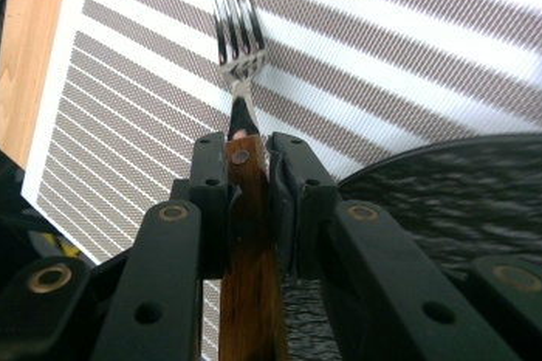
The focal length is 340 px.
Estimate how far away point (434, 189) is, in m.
0.134
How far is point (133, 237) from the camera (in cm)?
24.9
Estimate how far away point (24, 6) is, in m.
0.296
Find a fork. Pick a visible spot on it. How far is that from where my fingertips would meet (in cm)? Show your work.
Where the fingertips would meet: pixel (255, 194), depth ≈ 11.2 cm
Fork: pixel (243, 59), depth ≈ 16.4 cm
Forward = object depth - fingertip depth = 16.4 - 11.2 = 5.2 cm
Right of the fingertips ≈ -0.1 cm
Down from the fingertips ≈ -6.3 cm
Total distance = sqrt(forward^2 + right^2 + down^2) = sqrt(5.2^2 + (-0.1)^2 + (-6.3)^2) = 8.2 cm
